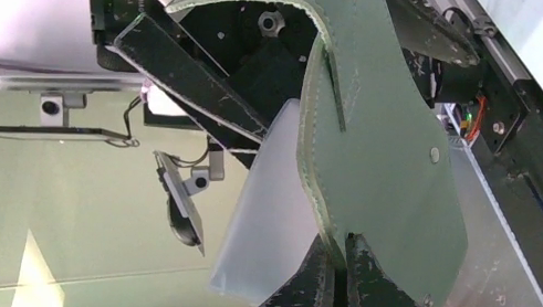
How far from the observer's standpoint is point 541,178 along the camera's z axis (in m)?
0.451

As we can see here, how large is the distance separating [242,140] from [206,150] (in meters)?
0.776

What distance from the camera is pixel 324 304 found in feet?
0.279

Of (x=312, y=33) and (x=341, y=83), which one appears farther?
(x=312, y=33)

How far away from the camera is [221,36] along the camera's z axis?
0.264 metres

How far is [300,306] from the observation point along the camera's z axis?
0.084 m

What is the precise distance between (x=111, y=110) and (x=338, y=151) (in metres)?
0.867

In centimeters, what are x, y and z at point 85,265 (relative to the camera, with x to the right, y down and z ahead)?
(-58.1, 36.0, 159.6)

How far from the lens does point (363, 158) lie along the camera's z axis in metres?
0.152

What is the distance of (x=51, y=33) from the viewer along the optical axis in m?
0.828

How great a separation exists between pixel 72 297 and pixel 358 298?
1.839 meters

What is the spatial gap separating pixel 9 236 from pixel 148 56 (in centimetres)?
139.1

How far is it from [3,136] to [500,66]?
768mm

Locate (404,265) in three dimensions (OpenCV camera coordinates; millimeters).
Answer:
(49, 41, 168)

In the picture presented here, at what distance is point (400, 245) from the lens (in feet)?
0.549

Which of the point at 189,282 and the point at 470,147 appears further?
the point at 189,282

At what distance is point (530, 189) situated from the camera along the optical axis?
46.6 centimetres

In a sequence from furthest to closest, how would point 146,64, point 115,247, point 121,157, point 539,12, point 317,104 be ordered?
1. point 115,247
2. point 121,157
3. point 539,12
4. point 146,64
5. point 317,104

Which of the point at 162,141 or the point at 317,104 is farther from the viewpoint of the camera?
the point at 162,141

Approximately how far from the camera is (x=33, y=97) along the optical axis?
0.893 meters

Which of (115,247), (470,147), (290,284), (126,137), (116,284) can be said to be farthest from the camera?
(116,284)

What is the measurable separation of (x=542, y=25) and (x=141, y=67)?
0.411 meters

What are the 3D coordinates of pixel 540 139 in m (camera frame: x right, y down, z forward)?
(0.275, -0.015, 0.453)
